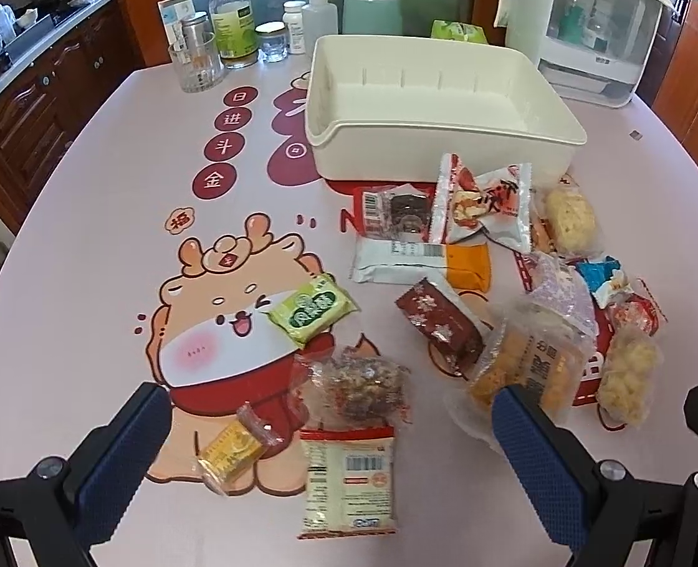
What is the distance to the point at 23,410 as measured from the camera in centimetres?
26.4

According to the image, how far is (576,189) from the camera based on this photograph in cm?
38.3

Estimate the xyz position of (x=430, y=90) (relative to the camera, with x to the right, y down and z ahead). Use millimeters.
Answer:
(130, -298, 531)

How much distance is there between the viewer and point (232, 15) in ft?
1.64

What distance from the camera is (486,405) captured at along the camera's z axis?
24.8cm

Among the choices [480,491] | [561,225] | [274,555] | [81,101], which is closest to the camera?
[274,555]

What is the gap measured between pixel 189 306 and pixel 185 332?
0.087 ft

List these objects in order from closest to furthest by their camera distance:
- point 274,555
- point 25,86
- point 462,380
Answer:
point 274,555
point 462,380
point 25,86

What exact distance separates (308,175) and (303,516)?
0.35 metres

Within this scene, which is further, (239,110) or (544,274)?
(239,110)

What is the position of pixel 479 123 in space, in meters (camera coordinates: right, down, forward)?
(0.187, -0.224, 0.487)

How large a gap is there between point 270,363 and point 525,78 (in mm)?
520

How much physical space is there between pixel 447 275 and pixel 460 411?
12.7cm

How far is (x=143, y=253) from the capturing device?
36.6 centimetres

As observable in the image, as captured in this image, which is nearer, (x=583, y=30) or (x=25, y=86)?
(x=583, y=30)

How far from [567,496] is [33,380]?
16.93 inches

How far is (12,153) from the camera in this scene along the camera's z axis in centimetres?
90.5

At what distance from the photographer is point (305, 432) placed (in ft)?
0.88

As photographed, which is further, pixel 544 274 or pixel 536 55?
pixel 536 55

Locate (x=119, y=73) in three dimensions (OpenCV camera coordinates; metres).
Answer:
(-1.205, -1.125, 1.546)

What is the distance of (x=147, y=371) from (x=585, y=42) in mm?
754

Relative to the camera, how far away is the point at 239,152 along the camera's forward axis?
45.1 cm

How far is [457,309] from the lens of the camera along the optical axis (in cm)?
30.7
